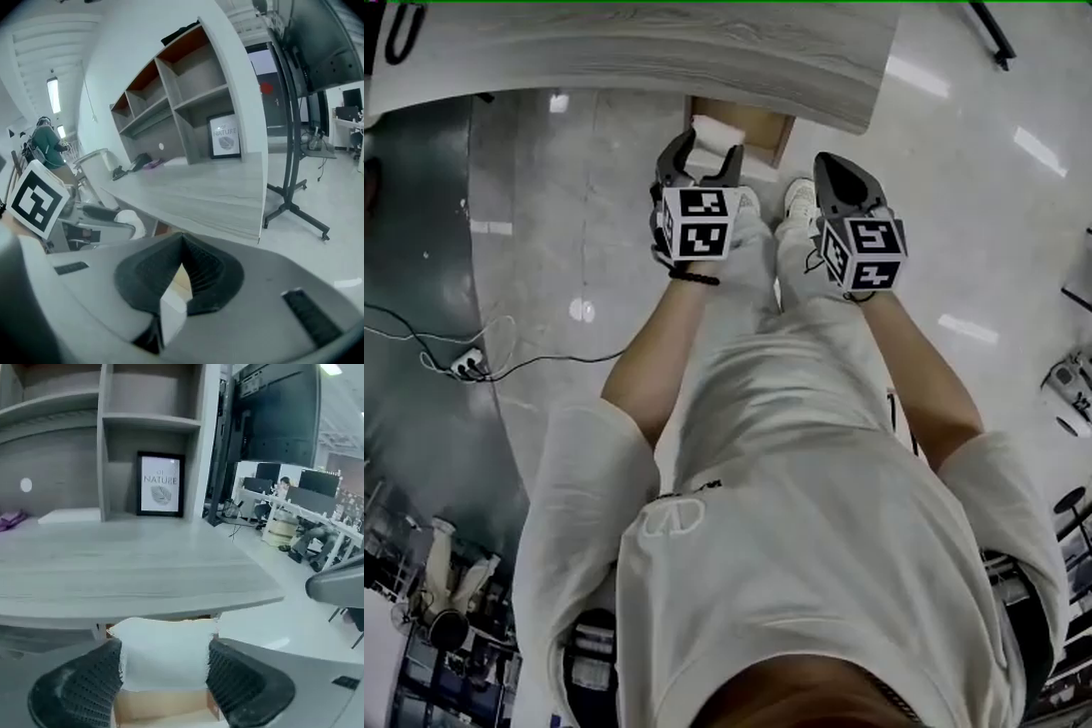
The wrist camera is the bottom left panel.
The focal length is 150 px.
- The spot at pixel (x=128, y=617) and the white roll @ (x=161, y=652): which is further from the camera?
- Looks like the spot at pixel (x=128, y=617).
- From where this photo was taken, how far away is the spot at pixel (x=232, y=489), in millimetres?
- Looks like 3390 mm.
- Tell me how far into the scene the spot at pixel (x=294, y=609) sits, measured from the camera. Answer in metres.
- Somewhere near 1.220 m.
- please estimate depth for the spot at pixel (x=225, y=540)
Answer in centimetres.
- The spot at pixel (x=225, y=540) sits about 38.1 cm away.
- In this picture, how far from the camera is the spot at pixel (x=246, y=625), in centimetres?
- 103.2 cm.
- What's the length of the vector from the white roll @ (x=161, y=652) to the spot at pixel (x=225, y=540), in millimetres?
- Just about 333 mm.
